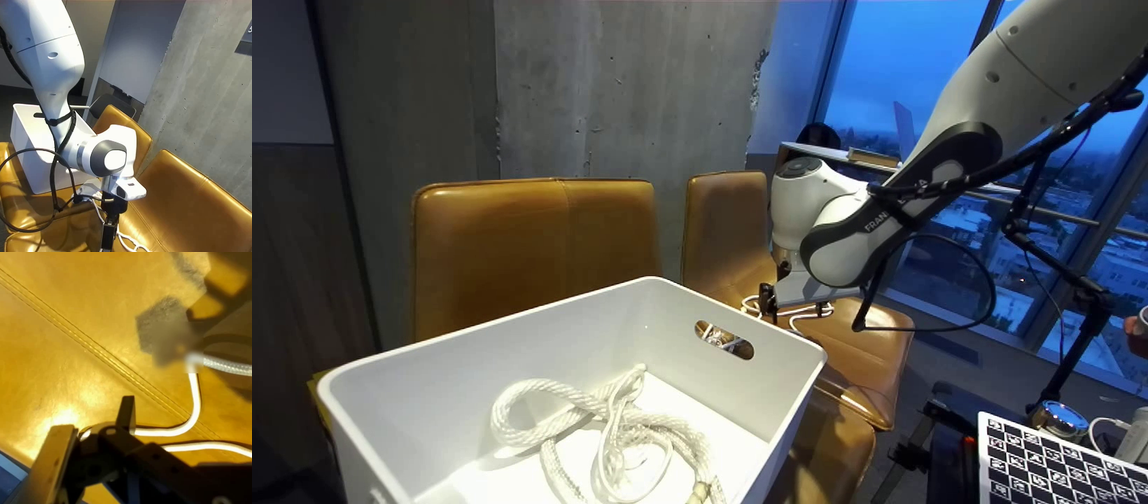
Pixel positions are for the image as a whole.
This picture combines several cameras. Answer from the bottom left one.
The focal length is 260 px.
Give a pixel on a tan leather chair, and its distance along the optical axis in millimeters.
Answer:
(39, 366), 263 millimeters

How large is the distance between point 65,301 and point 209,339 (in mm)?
113

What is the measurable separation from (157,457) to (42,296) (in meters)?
0.171

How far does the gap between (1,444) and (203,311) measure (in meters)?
0.295

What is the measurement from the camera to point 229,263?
140 millimetres

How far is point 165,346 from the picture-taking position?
190mm

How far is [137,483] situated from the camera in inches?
3.69

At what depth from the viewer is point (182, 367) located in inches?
7.68

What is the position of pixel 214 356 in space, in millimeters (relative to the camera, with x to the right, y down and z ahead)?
(61, -15, 177)

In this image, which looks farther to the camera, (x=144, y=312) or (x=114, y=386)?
(x=114, y=386)

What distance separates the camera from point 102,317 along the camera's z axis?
7.93 inches

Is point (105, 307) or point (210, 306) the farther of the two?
point (105, 307)

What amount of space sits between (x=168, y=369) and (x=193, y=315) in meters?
0.050

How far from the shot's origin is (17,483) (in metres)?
2.355

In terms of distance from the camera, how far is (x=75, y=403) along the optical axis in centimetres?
27.2

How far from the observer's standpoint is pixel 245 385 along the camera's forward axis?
0.180 m

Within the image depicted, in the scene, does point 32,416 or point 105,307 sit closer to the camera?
point 105,307

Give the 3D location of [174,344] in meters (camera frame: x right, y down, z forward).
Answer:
(0.035, -0.024, 0.186)
